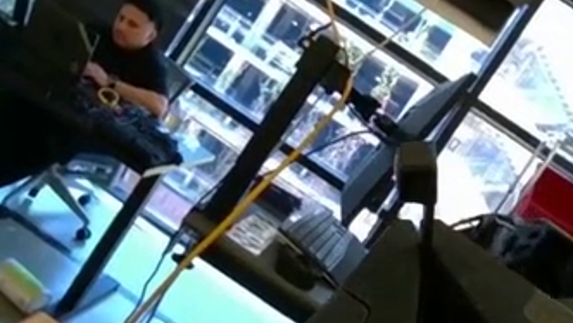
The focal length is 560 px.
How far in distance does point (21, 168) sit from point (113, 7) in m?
1.119

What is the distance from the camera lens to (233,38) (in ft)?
11.131

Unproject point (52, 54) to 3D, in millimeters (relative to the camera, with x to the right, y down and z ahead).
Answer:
(-898, -417, 2261)

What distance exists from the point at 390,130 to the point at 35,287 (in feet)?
5.022

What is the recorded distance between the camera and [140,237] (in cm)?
327.9

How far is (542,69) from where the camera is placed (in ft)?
10.445

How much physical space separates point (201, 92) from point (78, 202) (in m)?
0.938

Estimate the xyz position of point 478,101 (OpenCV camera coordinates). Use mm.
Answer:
(1167, -366, 3268)

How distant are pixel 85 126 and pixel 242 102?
1468 mm

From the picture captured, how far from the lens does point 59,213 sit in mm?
2950

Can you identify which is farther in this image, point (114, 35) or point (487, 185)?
point (487, 185)

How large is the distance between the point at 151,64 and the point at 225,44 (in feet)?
2.430

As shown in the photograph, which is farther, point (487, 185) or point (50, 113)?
point (487, 185)

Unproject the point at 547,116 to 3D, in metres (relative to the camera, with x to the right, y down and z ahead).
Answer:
(1.576, -0.270, 3.203)

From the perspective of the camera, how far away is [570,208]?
288.1 cm

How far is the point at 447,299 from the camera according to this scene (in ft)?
0.241

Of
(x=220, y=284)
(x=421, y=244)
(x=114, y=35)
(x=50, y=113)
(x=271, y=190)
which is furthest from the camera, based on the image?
(x=220, y=284)

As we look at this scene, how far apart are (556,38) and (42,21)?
2.710m

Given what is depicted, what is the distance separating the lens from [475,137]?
3295mm

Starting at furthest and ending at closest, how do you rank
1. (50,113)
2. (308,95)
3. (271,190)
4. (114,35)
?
(114,35) → (50,113) → (271,190) → (308,95)

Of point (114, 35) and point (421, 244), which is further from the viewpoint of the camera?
point (114, 35)

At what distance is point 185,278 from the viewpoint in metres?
3.062

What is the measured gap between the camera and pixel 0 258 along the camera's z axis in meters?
2.408
